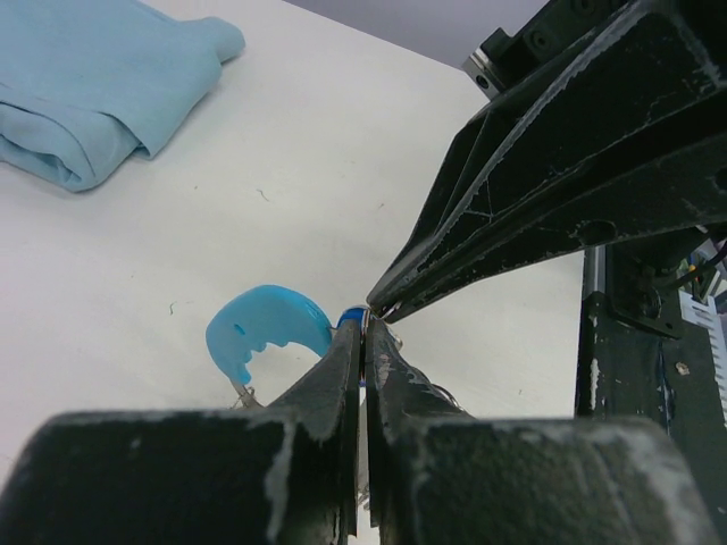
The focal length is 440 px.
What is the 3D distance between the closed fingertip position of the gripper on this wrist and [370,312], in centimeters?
0.8

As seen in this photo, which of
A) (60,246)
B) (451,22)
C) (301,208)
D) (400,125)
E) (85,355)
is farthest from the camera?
(451,22)

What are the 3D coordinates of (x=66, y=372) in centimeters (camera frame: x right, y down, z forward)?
(-19.1, 6.4, 27.6)

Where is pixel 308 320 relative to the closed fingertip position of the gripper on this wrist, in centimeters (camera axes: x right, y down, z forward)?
(-2.0, -0.2, 0.9)

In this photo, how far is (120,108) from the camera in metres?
0.368

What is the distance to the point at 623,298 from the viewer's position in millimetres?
406

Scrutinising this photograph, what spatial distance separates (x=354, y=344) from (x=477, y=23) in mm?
640

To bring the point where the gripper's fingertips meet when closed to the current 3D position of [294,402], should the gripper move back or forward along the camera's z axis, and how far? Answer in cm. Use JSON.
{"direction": "back", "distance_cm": 6.8}

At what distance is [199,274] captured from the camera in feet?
1.110

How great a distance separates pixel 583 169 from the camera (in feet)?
0.343

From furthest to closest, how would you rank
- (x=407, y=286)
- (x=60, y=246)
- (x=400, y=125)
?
(x=400, y=125) → (x=60, y=246) → (x=407, y=286)

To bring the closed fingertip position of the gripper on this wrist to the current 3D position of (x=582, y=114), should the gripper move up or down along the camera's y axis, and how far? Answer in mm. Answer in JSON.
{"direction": "up", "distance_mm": 53}

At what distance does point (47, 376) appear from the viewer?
27.2cm

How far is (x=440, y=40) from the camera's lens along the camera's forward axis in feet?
2.124

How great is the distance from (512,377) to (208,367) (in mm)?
225

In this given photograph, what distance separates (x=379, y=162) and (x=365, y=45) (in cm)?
24.1

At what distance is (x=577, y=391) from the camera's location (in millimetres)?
348

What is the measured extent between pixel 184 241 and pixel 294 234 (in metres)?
0.088

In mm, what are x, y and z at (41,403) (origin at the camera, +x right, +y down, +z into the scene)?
(-197, 79, 263)

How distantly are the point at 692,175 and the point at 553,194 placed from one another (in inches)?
1.16

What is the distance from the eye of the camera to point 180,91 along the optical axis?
40.5cm

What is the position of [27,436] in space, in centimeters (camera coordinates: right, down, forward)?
(-19.6, 9.5, 25.1)

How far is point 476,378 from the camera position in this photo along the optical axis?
33.5cm

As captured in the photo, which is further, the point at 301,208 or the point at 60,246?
the point at 301,208

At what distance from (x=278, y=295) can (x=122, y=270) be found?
0.223m

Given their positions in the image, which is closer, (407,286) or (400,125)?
(407,286)
